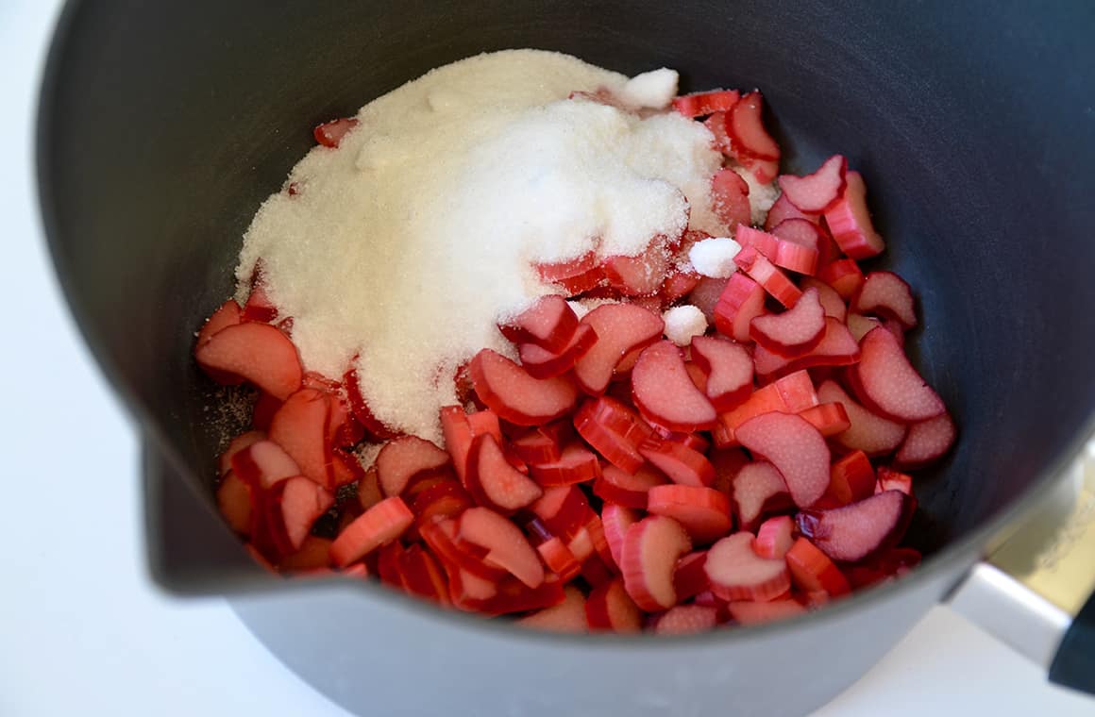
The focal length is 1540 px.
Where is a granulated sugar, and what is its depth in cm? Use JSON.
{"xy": [466, 218], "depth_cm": 38.1}
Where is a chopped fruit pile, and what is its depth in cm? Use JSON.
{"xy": [622, 425], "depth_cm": 35.6}
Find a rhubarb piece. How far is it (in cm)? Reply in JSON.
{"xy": [859, 525], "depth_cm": 33.9}
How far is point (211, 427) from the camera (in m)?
0.36
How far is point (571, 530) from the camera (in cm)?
34.7
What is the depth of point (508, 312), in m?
0.37
